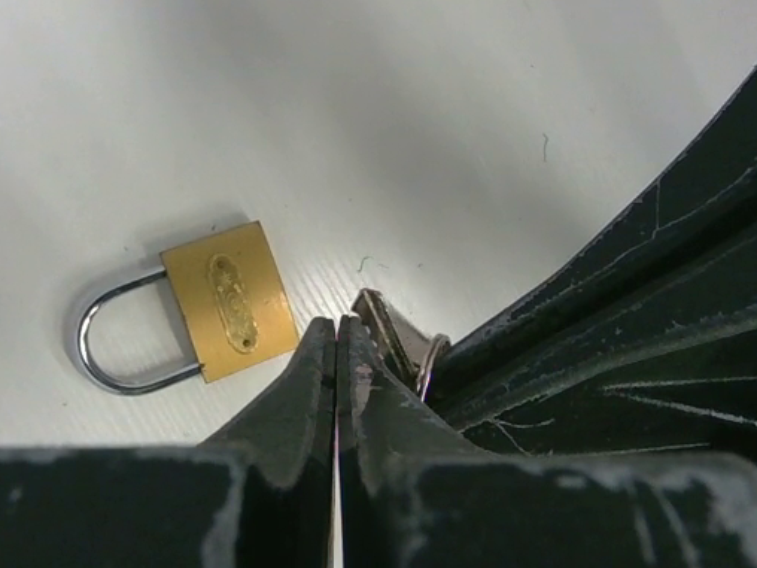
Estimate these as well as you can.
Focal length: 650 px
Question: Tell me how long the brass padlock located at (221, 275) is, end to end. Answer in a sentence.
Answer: Along its longest axis, the brass padlock located at (221, 275) measures 0.099 m.

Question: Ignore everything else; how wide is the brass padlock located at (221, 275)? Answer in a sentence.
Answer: A gripper closing on the brass padlock located at (221, 275) needs an opening of about 0.053 m.

